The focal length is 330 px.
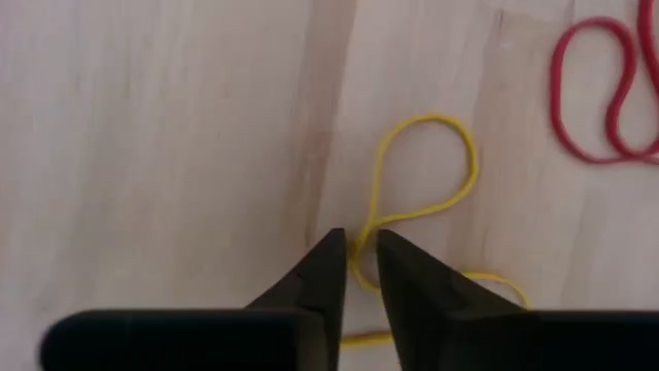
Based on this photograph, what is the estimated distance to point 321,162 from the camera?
108mm

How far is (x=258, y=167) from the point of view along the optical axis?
106mm

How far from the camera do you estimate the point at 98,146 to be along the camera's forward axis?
0.333ft

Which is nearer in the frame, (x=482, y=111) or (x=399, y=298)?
(x=399, y=298)

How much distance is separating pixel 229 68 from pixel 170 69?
18 millimetres

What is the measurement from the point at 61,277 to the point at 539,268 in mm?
159

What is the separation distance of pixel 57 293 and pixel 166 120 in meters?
0.06

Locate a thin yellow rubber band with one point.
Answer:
[427,170]

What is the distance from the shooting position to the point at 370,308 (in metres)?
0.11

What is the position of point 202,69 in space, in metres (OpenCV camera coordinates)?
(-0.040, -0.037, 0.103)

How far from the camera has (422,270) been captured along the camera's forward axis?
0.07 metres

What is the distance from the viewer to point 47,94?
0.10 m

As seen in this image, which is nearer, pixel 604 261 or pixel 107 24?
pixel 107 24

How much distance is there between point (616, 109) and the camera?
0.381ft

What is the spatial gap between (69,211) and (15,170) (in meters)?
0.02

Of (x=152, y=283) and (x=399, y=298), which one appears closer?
(x=399, y=298)

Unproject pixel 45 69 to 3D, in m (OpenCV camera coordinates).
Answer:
(-0.086, -0.036, 0.099)

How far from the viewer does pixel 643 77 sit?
0.385ft
